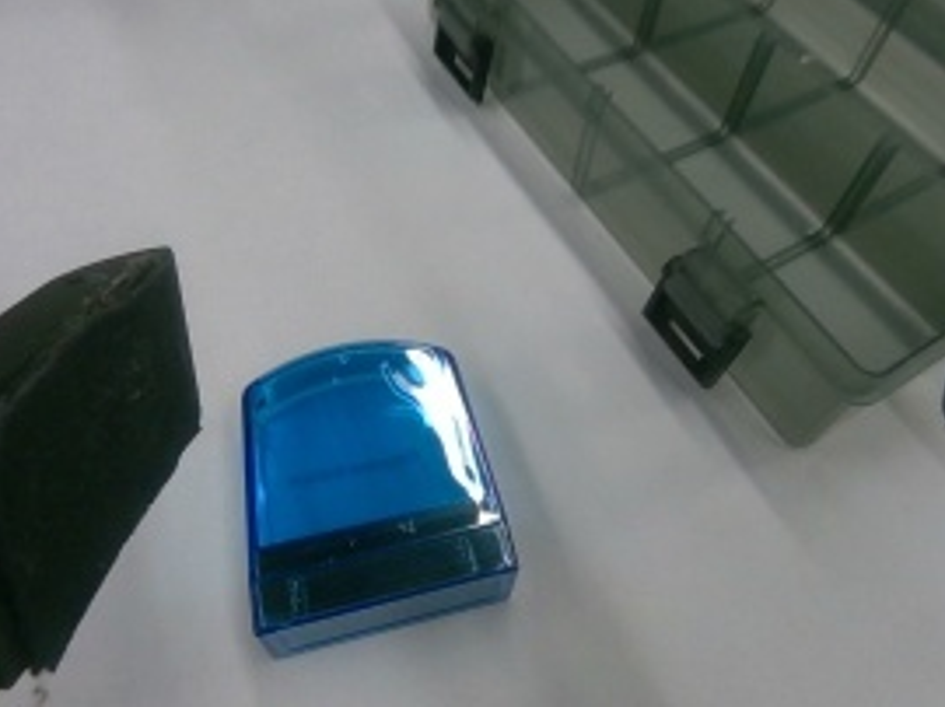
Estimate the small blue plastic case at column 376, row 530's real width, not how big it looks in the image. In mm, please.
48mm, roughly.
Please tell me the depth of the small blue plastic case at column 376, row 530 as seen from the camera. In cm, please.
Approximately 15.0cm.
